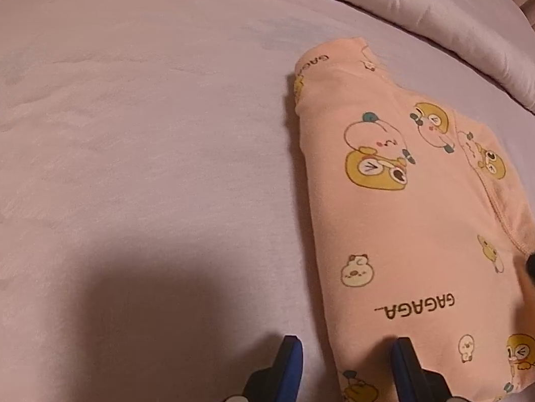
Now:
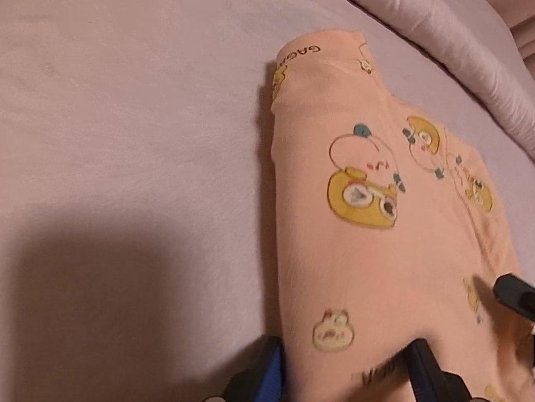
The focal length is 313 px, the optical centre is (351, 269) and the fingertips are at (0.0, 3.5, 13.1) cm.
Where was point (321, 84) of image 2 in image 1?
[333, 86]
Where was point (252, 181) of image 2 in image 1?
[287, 171]
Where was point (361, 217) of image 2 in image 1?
[375, 183]
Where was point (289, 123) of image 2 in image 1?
[310, 120]
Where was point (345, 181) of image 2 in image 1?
[359, 157]
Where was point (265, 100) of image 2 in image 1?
[289, 106]
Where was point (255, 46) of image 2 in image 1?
[276, 61]
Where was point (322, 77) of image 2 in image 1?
[333, 80]
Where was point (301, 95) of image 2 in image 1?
[317, 97]
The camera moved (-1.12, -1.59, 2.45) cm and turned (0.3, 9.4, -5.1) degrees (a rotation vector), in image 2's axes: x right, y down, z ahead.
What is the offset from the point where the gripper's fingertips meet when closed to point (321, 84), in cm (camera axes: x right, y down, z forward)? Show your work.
In image 1: (333, 86)
Lens distortion: too large to triangulate
Estimated depth ~ 11.8 cm
Right of the camera ~ -1.3 cm
Down from the camera ~ -8.0 cm
From the fingertips = (right, down, depth) - fingertips = (-1.3, -8.0, 11.8) - (0.0, 3.5, 13.1) = (-1.3, -11.5, -1.3) cm
Would closing now pinch that exact spot? no
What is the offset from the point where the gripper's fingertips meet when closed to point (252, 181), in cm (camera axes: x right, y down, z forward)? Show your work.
In image 1: (287, 171)
Lens distortion: small
Without the rotation = (287, 171) rotated by (-0.3, -9.4, 5.1) degrees = (241, 160)
Disparity in y = 160 - 181 = -21 px
Pixels from centre = 160 - 269 = -109 px
Depth = (focal length * move down - pixels from centre * move ahead) / disparity = (313 * (-1.59) - (-109) * 2.45) / (-21) = (-497.67 - (-267.05)) / (-21) = -230.62 / (-21) = 11.0 cm
Right of the camera ~ -3.7 cm
Down from the camera ~ -3.3 cm
From the fingertips = (right, down, depth) - fingertips = (-3.7, -3.3, 11.0) - (0.0, 3.5, 13.1) = (-3.7, -6.8, -2.1) cm
Would closing now pinch that exact spot? no
